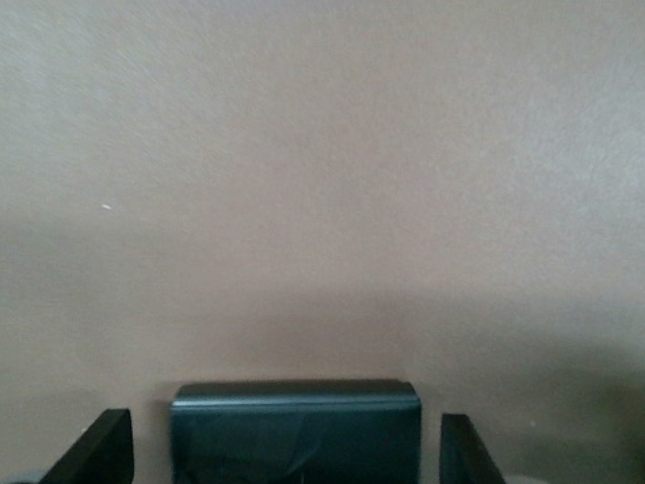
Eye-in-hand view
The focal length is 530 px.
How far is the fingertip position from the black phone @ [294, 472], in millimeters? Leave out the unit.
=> 14
